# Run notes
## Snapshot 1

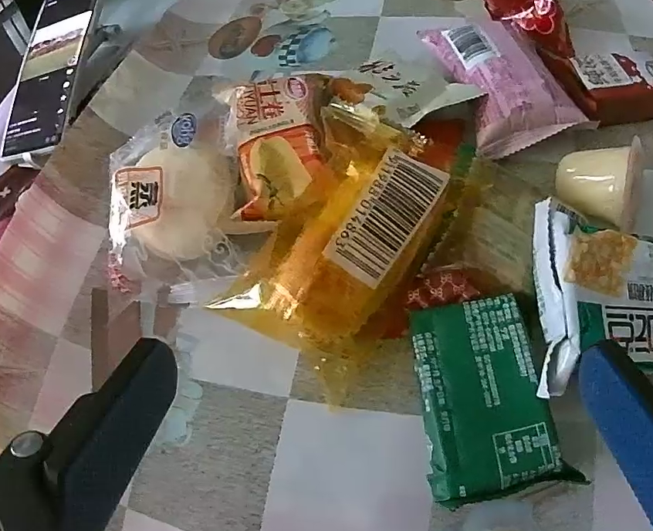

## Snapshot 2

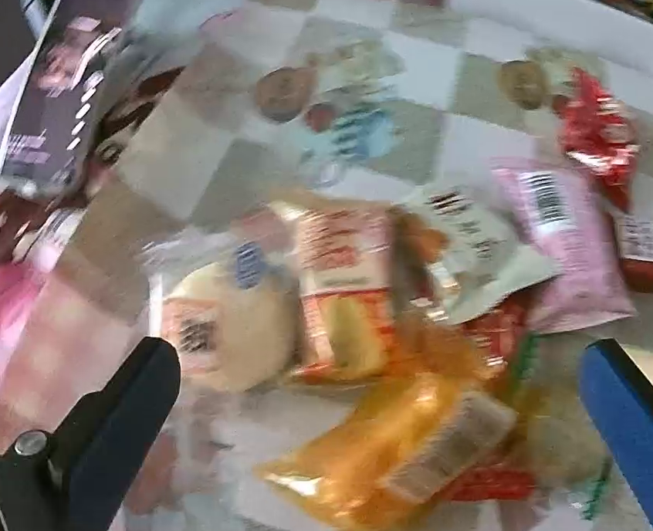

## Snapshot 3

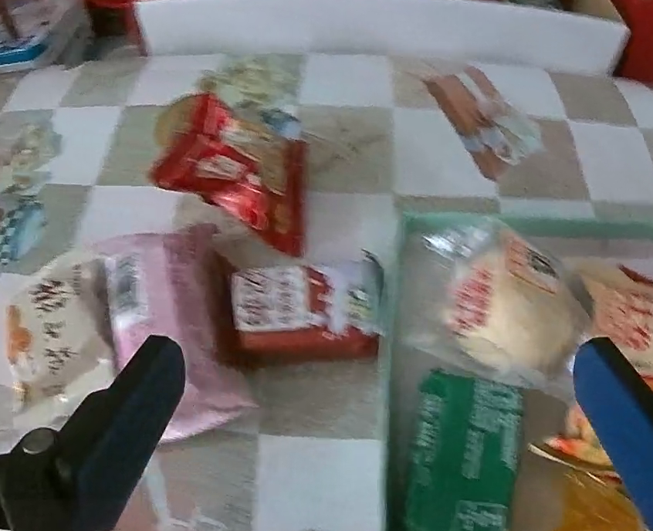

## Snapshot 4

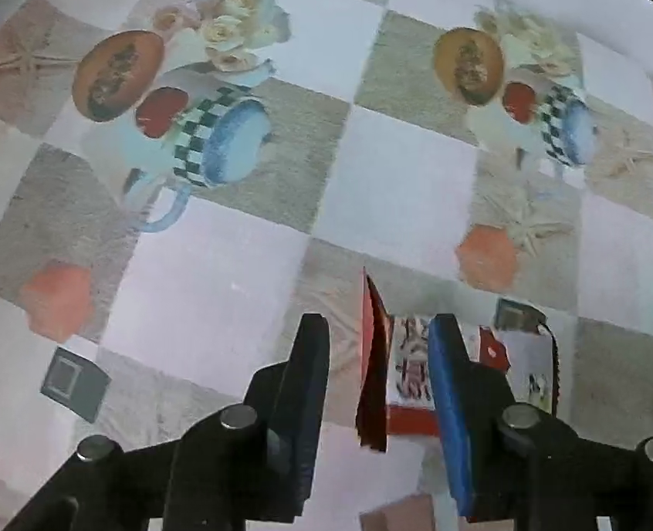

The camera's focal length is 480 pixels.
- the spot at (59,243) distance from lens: 164 mm
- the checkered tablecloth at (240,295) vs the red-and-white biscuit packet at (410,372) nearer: the red-and-white biscuit packet
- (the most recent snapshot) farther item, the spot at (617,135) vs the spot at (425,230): the spot at (617,135)
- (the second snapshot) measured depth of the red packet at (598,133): 234 mm
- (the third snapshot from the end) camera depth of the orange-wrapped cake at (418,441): 158 mm
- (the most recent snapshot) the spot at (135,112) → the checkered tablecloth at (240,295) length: 92 mm
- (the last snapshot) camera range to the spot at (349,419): 163 mm
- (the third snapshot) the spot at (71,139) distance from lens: 288 mm
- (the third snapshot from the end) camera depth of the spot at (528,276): 214 mm
